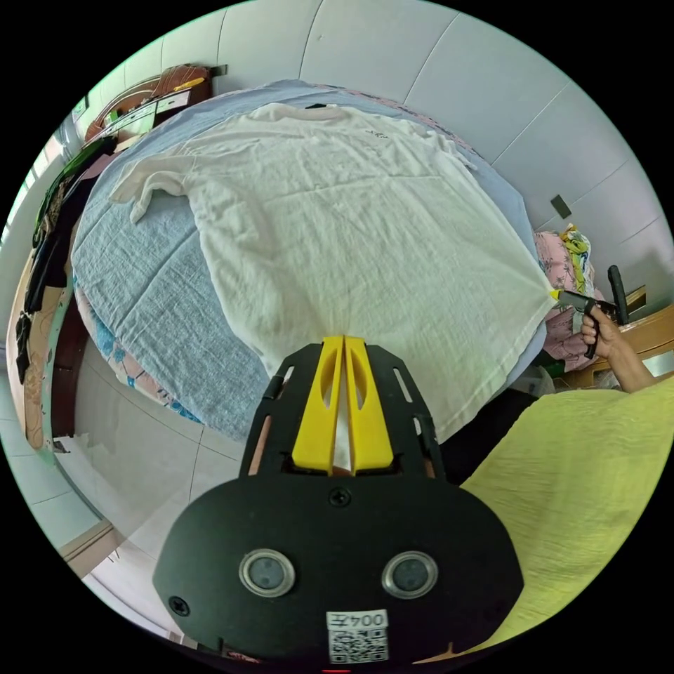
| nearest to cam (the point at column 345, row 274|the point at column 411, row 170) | The point at column 345, row 274 |
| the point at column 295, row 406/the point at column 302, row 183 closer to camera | The point at column 295, row 406 |
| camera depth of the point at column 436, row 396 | 25 centimeters |
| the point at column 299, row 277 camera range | 25 centimeters |
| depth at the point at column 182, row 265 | 21 centimeters |
